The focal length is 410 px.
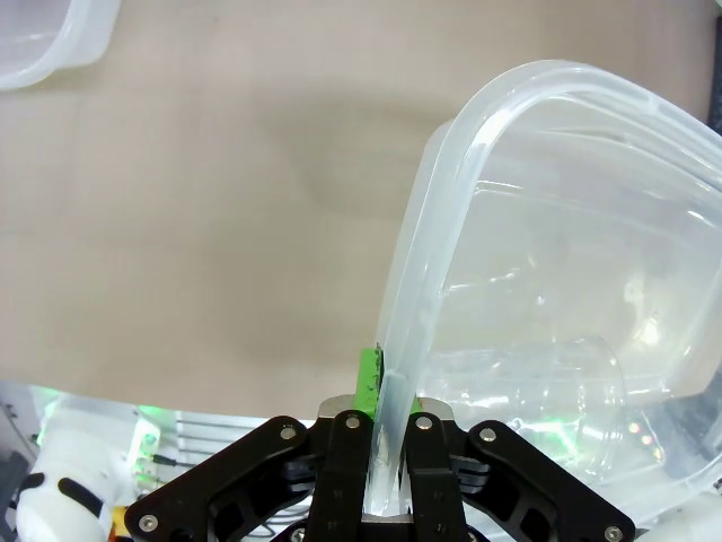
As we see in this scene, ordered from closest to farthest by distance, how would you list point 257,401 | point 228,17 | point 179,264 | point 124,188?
point 228,17 < point 124,188 < point 179,264 < point 257,401

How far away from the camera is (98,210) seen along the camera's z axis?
274mm

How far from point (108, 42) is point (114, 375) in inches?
11.36

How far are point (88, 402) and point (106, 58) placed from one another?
41.5 cm

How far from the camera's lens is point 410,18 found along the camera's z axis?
26.8 centimetres

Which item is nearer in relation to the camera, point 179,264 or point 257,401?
point 179,264

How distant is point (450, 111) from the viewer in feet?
0.987

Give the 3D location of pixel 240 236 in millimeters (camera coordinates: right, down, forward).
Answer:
(-93, -31, 306)

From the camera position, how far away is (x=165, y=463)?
0.494 meters

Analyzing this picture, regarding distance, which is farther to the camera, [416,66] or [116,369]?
[116,369]

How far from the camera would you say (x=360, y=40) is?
268 mm

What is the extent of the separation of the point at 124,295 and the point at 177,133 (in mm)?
140

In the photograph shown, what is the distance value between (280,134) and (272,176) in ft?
0.105

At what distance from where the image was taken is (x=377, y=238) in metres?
0.329

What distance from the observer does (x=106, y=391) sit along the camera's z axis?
1.085 ft

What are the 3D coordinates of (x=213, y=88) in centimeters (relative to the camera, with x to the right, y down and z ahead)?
(-10.7, -13.6, 26.1)

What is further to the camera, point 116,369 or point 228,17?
point 116,369

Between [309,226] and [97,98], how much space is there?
0.199m

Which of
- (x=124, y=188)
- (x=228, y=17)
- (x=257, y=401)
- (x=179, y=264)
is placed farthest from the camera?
(x=257, y=401)

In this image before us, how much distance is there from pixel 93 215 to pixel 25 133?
0.097 m

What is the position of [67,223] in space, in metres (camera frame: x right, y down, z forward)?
(-0.239, -0.044, 0.270)

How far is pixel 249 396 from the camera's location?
36.1 centimetres

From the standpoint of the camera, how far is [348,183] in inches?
12.10
